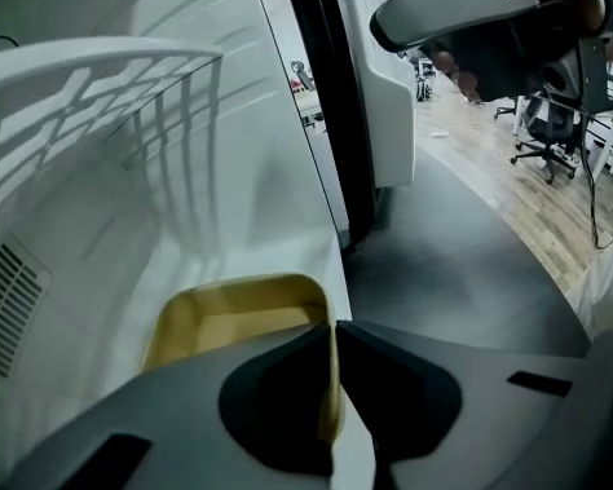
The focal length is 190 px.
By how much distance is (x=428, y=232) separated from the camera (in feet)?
0.87

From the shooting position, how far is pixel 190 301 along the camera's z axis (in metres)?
0.17

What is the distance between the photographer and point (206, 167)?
0.17 m

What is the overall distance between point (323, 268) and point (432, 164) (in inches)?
14.12

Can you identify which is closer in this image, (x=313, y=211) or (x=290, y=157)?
(x=290, y=157)

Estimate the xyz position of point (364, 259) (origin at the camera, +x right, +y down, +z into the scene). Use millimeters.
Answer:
(83, 21, 274)

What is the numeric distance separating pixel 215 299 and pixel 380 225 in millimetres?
257

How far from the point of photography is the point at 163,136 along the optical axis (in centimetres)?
14.3

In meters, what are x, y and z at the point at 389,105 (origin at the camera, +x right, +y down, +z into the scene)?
(0.081, -0.140, 0.156)

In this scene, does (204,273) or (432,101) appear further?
(432,101)

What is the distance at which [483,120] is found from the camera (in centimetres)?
176.5

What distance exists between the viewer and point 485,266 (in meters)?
0.20

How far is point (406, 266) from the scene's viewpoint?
24.5 centimetres

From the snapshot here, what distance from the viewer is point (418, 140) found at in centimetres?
185.8

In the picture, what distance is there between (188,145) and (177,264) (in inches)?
6.34

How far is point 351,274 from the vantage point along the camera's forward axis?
26.6cm

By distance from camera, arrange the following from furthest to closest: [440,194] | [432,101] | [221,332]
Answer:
[432,101] → [440,194] → [221,332]

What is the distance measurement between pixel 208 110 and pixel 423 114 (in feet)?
11.40

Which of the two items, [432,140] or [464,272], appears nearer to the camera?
[464,272]

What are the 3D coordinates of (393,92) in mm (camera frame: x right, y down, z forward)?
(82, -148, 146)

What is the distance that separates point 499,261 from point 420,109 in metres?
3.65

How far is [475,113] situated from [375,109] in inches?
143.05

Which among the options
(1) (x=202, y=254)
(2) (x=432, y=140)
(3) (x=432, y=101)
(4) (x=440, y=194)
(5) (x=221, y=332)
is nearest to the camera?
(5) (x=221, y=332)
